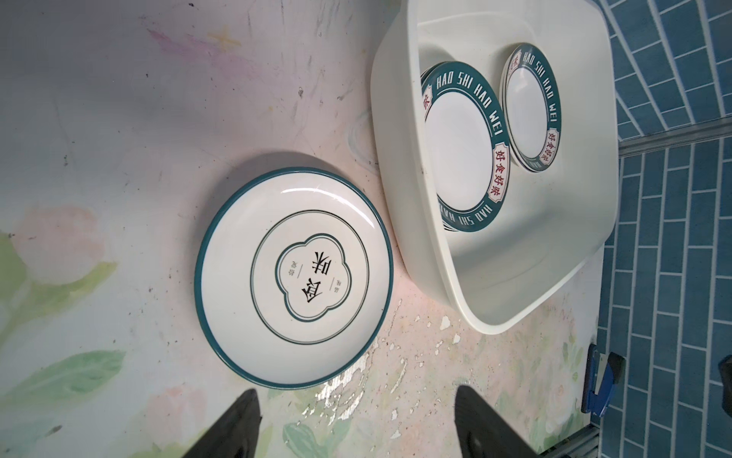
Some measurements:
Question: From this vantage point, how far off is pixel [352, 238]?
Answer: Around 10.4 inches

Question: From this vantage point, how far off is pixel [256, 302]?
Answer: Around 8.5 inches

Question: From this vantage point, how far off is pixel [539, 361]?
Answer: Around 19.8 inches

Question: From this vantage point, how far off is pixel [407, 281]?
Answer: Around 12.3 inches

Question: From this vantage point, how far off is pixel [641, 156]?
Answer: Around 27.8 inches

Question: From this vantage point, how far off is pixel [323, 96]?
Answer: Around 9.7 inches

